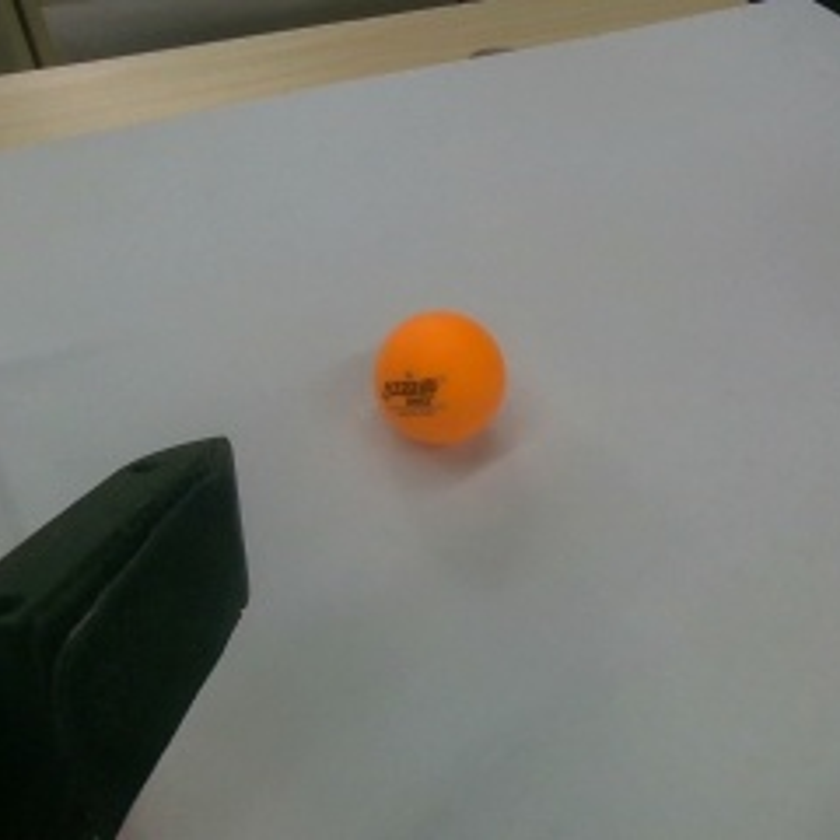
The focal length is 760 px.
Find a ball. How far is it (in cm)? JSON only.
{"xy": [442, 376], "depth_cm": 21.4}
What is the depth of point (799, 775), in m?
0.192
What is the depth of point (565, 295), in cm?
29.6
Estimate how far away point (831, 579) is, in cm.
23.2
